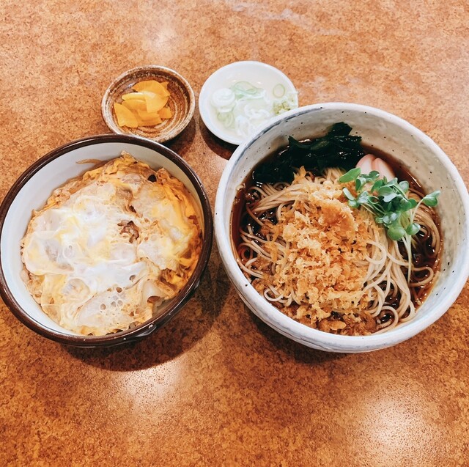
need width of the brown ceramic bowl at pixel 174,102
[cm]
8 cm or so.

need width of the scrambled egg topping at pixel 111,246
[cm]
14 cm or so.

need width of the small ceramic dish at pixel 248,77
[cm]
9 cm or so.

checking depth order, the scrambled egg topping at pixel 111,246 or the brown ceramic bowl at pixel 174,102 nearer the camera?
the scrambled egg topping

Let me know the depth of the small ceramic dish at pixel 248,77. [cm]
Roughly 60 cm from the viewpoint.

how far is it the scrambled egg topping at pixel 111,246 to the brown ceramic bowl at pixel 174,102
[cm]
Around 17 cm.

